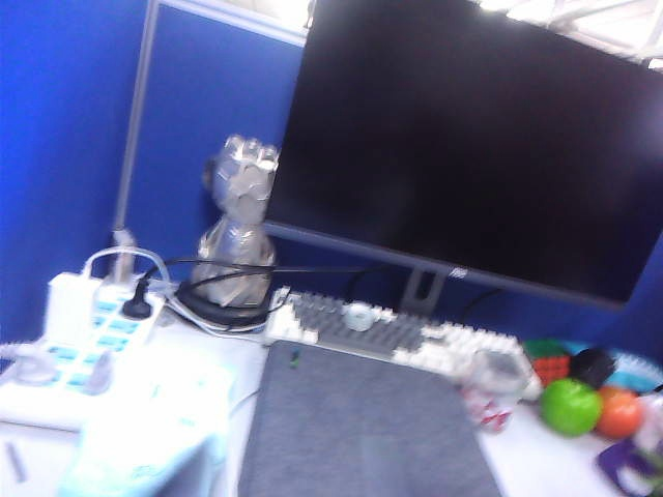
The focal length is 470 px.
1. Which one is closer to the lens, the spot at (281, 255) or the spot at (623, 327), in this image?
spot at (281, 255)
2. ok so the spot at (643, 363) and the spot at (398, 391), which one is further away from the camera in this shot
spot at (643, 363)
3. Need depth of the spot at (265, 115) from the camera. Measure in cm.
75.6
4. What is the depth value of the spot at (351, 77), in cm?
61.8
